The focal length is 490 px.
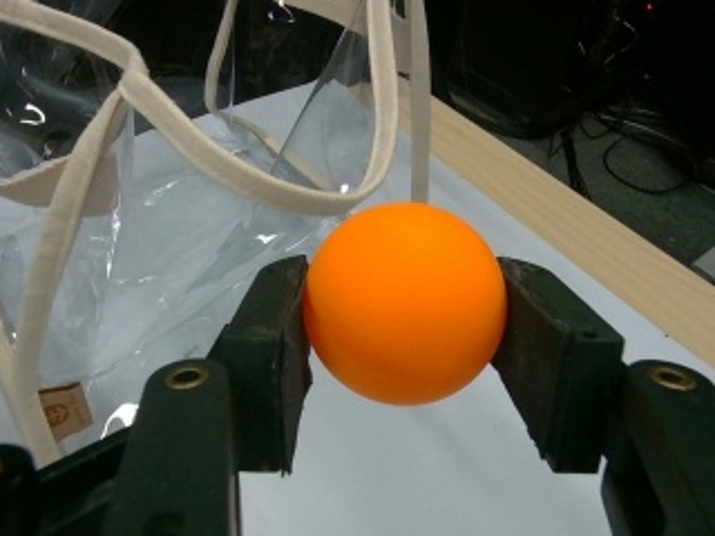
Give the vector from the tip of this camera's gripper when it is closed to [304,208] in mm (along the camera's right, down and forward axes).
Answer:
(-26, -24, 36)

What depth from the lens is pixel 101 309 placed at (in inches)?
12.16

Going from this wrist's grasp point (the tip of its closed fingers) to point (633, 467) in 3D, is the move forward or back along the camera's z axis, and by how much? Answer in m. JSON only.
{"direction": "back", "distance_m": 0.047}

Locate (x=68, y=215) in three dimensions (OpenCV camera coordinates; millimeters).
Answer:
(-103, -19, 172)

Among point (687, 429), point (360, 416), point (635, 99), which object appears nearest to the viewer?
point (687, 429)

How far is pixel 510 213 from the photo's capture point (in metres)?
0.43

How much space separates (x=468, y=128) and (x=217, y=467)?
0.51 m

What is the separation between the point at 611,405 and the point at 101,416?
0.28m

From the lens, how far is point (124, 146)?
0.17 meters

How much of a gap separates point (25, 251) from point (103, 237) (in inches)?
2.07

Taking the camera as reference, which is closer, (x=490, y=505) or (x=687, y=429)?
(x=687, y=429)

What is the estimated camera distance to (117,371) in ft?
0.94

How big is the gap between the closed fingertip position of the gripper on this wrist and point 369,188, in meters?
0.06

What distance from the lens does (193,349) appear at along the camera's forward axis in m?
0.30

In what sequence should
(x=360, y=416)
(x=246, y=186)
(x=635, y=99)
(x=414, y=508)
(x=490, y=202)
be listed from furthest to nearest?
(x=635, y=99) > (x=490, y=202) > (x=360, y=416) > (x=414, y=508) > (x=246, y=186)

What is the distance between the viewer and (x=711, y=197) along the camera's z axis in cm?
143.6

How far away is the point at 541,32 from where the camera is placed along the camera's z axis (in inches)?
54.88

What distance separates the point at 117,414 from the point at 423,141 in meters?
0.23

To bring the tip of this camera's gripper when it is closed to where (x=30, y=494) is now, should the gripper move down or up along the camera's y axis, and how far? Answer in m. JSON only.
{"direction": "down", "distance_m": 0.020}

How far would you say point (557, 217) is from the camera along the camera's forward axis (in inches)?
16.86

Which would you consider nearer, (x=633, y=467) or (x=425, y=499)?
(x=633, y=467)

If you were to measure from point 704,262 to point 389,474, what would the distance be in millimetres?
1296

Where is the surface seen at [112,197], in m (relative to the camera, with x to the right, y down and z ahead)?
(-0.092, -0.026, 0.182)

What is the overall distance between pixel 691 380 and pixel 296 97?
483 millimetres

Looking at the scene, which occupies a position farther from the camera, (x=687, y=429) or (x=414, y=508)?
(x=414, y=508)

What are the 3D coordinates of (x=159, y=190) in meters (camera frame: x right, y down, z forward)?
(-0.160, -0.062, 0.393)

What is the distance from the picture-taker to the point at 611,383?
71 millimetres
